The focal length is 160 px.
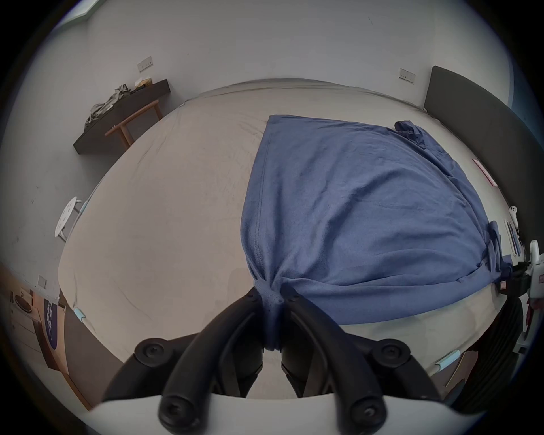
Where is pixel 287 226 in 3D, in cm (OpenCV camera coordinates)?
(1.9, 1.0, 19.9)

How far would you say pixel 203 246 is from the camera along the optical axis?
0.643 feet

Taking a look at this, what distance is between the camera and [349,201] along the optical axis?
0.21 metres

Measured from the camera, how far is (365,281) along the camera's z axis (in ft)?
0.48

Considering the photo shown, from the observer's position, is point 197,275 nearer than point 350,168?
Yes

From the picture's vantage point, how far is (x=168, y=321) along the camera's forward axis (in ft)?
0.46

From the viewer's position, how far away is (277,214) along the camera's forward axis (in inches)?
8.22

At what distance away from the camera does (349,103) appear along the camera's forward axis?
53.2 centimetres

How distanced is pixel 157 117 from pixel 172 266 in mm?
1485

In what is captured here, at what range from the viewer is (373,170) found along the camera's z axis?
260 millimetres

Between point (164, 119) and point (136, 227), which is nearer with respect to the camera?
point (136, 227)

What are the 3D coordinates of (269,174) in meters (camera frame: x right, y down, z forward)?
(-0.005, -0.073, 0.261)

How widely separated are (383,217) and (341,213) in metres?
0.07

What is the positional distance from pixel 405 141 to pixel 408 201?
0.28 m

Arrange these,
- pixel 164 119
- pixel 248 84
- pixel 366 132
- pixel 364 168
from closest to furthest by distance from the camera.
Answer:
pixel 364 168 < pixel 366 132 < pixel 164 119 < pixel 248 84

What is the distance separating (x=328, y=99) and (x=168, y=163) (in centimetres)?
68.4

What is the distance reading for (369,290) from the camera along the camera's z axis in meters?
0.14

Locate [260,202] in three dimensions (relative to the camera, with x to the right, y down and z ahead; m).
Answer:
(-0.017, -0.022, 0.223)

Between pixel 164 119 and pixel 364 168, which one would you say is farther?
pixel 164 119

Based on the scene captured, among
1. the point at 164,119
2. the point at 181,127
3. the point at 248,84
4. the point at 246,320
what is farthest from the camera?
the point at 248,84

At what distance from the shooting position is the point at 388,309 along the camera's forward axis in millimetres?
126

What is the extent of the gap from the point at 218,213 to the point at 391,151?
0.41m

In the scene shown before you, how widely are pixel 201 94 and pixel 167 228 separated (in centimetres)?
126.8
